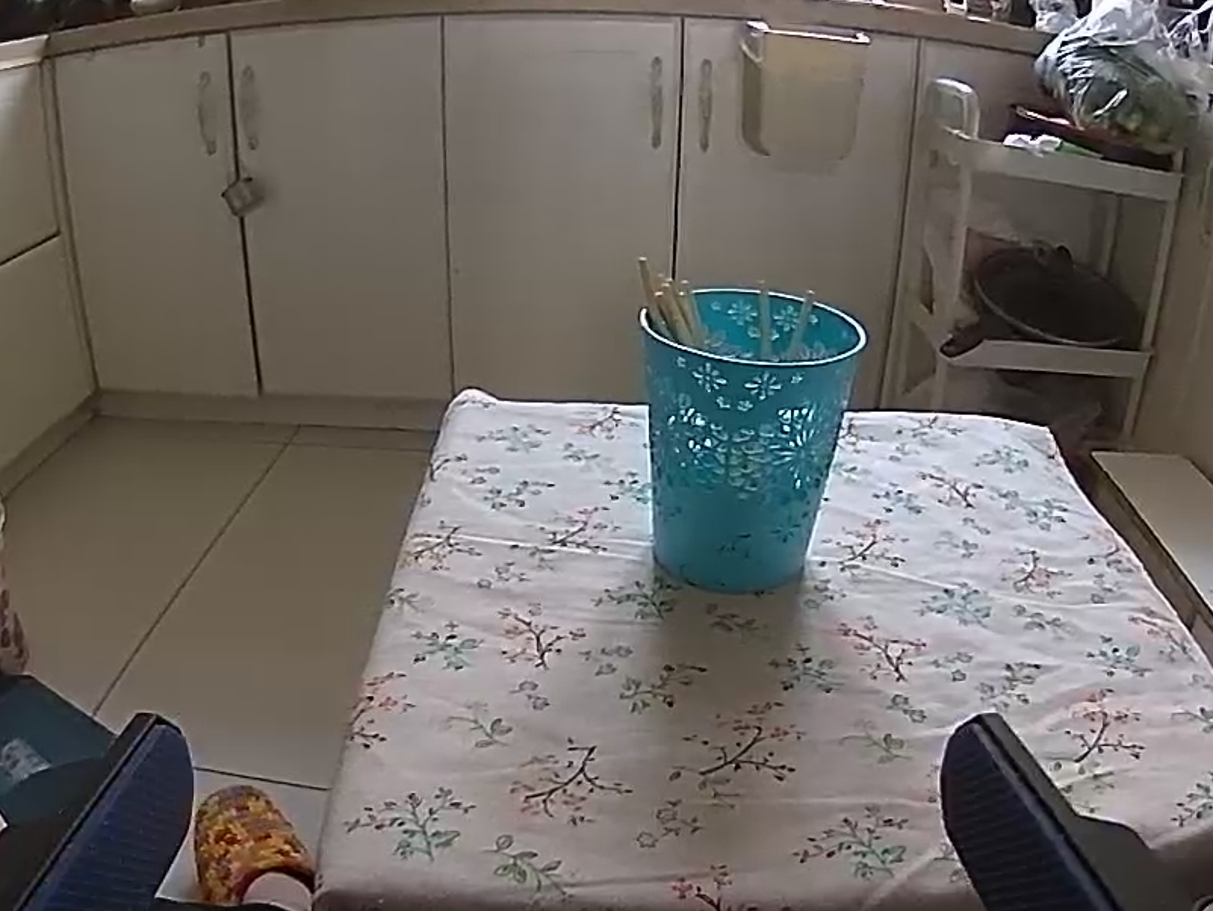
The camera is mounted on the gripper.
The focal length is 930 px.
### Does the teal perforated bucket at <753, 448> measure more than 6 cm in width? Reply YES or NO.
YES.

### quick one: in the image, would the teal perforated bucket at <753, 448> go down or up to get to the floral cloth at <766, 781>?
down

